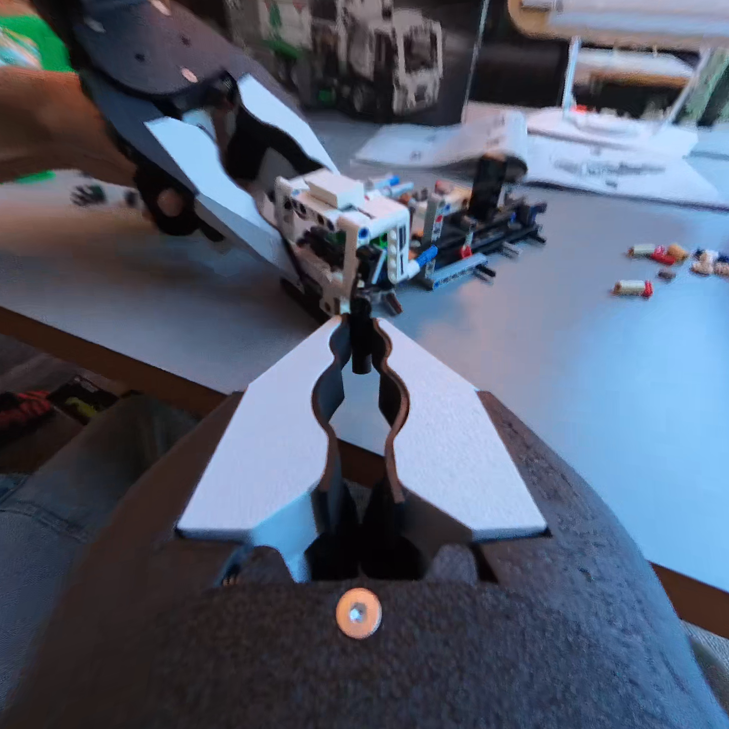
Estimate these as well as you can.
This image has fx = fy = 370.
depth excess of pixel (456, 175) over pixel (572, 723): 35 centimeters
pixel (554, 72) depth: 118 centimeters
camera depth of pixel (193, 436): 8 centimeters
